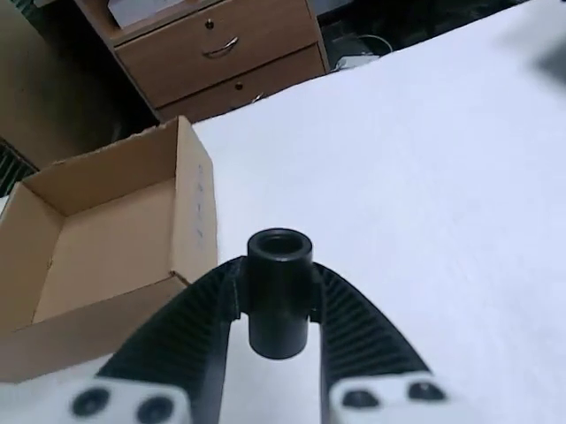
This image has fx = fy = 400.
### How far away does the spot at pixel 130,195 sit from the point where this was shot, in inches?
approximately 13.9 in

### How far is the spot at pixel 130,195 located from the spot at pixel 361,276, in inches?
approximately 8.8 in

### which of the spot at pixel 166,129 and the spot at pixel 276,34 does the camera see from farther away
the spot at pixel 276,34

### What is the true 3D distance from the spot at pixel 31,330 to the spot at pixel 327,47, in inches?
approximately 72.1 in

### Please report the distance between the lens and the spot at pixel 500,107. Answer in inches.
approximately 11.4 in

